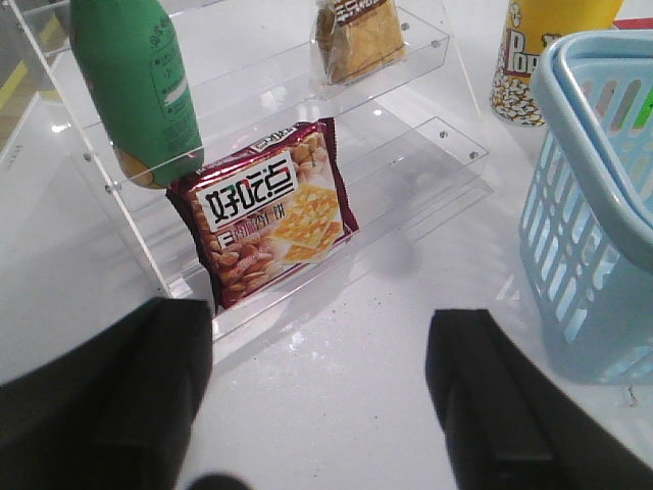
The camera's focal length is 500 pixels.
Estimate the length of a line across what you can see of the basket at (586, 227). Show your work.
Actual size ≈ 25.9 cm
Edges: (586, 33), (586, 380)
Size in the image = 380 - 33 = 347 px
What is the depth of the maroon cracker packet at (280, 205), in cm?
42.5
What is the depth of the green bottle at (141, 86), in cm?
32.6
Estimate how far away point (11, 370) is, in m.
0.402
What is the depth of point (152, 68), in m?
0.322
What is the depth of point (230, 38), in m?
0.747
